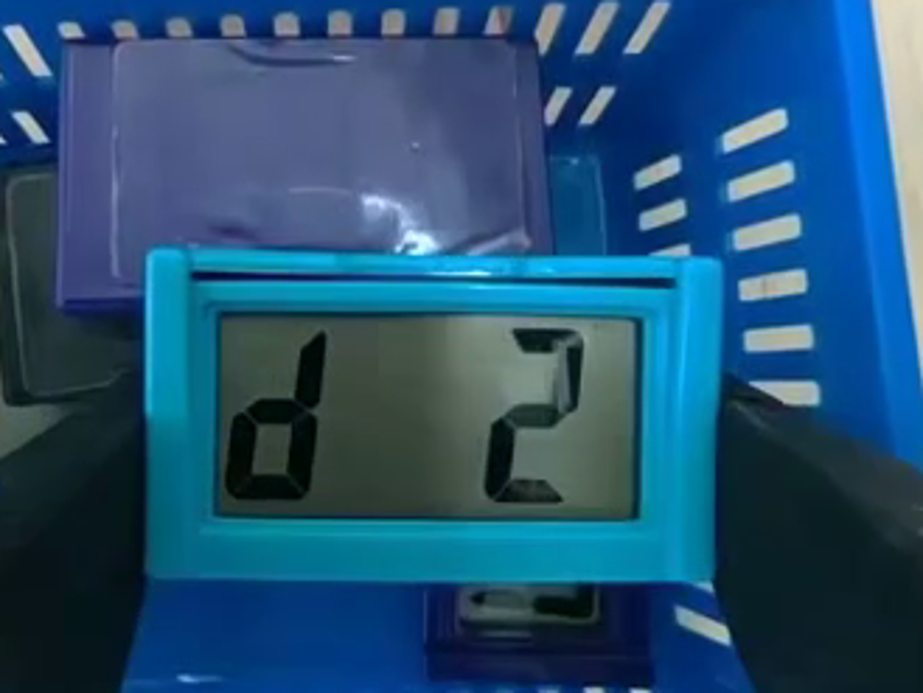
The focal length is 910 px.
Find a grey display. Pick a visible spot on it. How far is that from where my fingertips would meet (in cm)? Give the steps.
Where the fingertips would meet: at (426, 411), depth ≈ 11.0 cm
Grey display: at (455, 416), depth ≈ 9.3 cm
Ahead = object depth − fingertip depth = 9.3 − 11.0 = -1.7 cm
Right of the fingertips ≈ 0.2 cm
Down from the fingertips ≈ -0.2 cm
Distance = √(ahead² + right² + down²) = √((-1.7)² + 0.2² + (-0.2)²) = 1.7 cm
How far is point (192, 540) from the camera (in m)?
0.09
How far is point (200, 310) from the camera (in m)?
0.09
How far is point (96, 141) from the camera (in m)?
0.11
